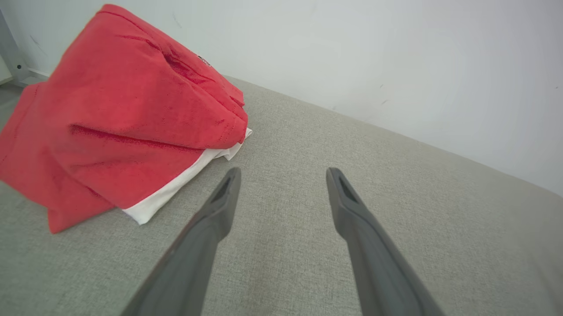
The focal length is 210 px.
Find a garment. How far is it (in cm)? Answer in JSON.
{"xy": [114, 127], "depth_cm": 13.3}
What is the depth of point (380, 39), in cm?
47.6
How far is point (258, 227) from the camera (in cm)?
19.2
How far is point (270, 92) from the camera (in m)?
0.40
